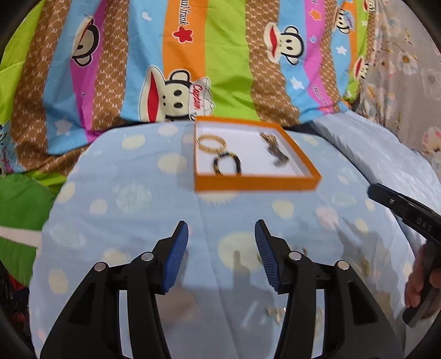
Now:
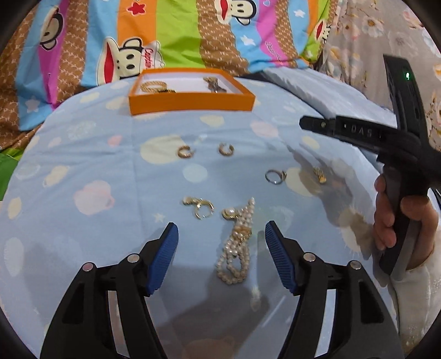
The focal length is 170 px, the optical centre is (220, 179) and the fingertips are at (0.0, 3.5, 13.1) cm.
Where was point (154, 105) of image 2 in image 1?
[222, 184]
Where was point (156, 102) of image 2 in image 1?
[227, 182]
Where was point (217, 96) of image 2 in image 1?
[289, 179]
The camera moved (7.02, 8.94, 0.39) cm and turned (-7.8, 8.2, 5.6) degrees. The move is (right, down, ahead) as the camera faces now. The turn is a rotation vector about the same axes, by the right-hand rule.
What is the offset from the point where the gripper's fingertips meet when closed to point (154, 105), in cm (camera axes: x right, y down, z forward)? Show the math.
Same point in image 1: (222, 184)
Lens distortion: too large to triangulate
Estimated depth ≈ 22.6 cm
Right of the camera ≈ -10.0 cm
Down from the camera ≈ -11.2 cm
From the fingertips = (right, down, depth) - fingertips = (-10.0, -11.2, 22.6) - (0.0, 3.5, 13.1) = (-10.0, -14.7, 9.5) cm
Between the fingers? no
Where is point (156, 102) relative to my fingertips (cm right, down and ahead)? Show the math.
Same point in image 1: (227, 182)
Lens distortion: too large to triangulate
Estimated depth ≈ 22.4 cm
Right of the camera ≈ -9.5 cm
Down from the camera ≈ -11.5 cm
From the fingertips = (right, down, depth) - fingertips = (-9.5, -11.5, 22.4) - (0.0, 3.5, 13.1) = (-9.5, -15.0, 9.3) cm
Between the fingers? no
